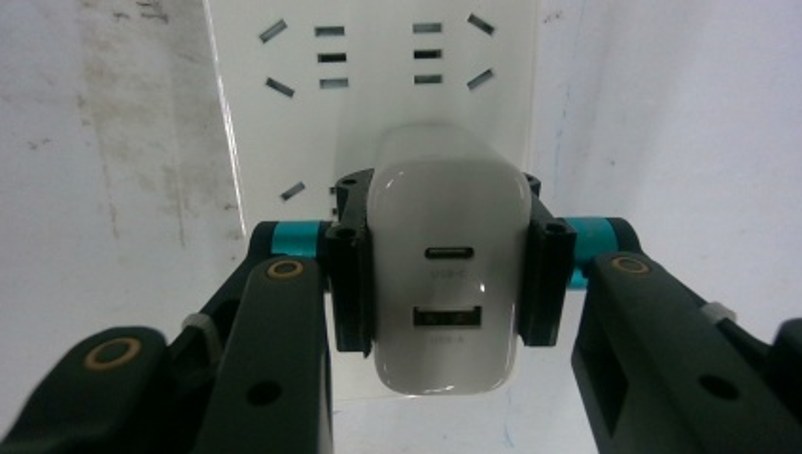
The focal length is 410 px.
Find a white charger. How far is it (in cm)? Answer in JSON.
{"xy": [445, 275], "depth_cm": 7.9}
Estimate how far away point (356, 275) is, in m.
0.075
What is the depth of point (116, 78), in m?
0.131
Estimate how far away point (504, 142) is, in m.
0.117
